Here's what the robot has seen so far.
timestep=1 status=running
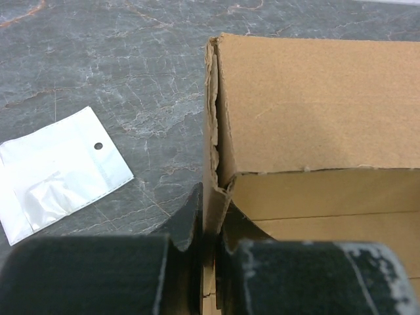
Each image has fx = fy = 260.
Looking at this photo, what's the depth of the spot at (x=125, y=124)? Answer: 26.9 centimetres
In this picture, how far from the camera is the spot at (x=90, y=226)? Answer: 21.7 centimetres
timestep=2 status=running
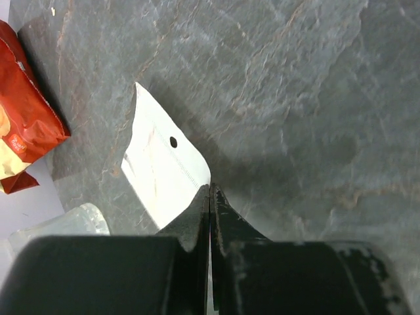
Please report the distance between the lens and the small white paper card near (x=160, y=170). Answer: 19.5 centimetres
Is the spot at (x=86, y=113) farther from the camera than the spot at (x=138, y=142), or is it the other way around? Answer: the spot at (x=86, y=113)
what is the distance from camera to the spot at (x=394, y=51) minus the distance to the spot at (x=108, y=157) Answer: -17.3 centimetres
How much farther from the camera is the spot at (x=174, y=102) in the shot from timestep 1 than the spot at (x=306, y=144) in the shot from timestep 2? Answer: 18.1 centimetres
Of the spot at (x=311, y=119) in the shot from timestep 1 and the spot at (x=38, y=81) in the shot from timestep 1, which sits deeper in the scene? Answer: the spot at (x=38, y=81) in the shot from timestep 1
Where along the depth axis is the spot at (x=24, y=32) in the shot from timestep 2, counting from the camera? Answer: 33.0 centimetres
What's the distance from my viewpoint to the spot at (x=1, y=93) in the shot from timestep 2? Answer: 30.4 centimetres
